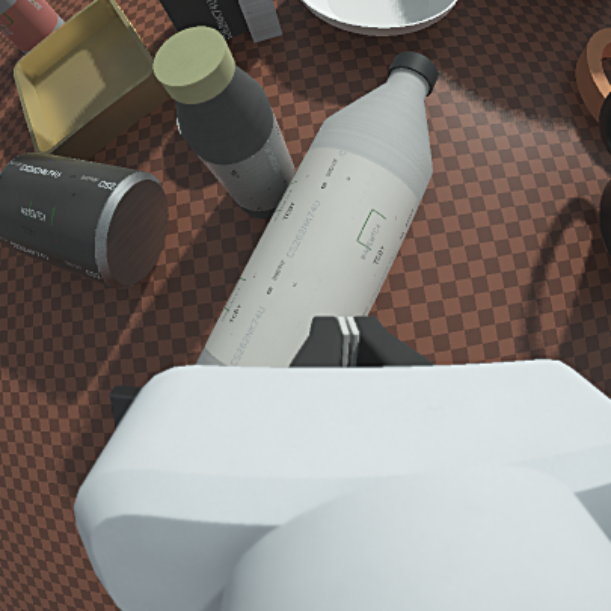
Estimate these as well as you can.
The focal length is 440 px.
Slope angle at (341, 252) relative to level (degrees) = 21
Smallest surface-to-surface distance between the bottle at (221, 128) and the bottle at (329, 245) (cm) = 0.5
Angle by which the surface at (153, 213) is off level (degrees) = 90
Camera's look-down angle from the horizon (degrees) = 80
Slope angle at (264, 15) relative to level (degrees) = 90
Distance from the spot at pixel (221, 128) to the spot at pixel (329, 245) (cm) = 7.1
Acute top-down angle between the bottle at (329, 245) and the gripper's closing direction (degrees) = 63
